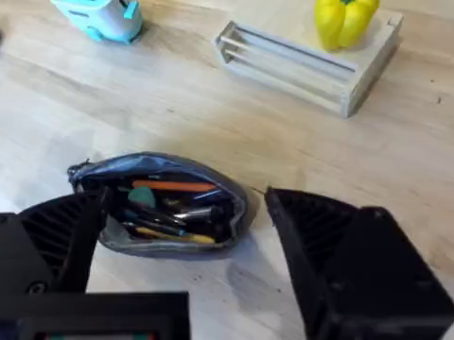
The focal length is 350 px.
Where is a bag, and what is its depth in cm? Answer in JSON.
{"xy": [120, 173], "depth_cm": 40.8}
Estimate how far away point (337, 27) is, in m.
0.340
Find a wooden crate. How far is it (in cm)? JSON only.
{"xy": [270, 48], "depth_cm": 44.1}
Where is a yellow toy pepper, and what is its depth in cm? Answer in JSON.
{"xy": [341, 15], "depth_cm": 33.3}
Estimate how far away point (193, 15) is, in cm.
54.1
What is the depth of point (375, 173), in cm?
38.1
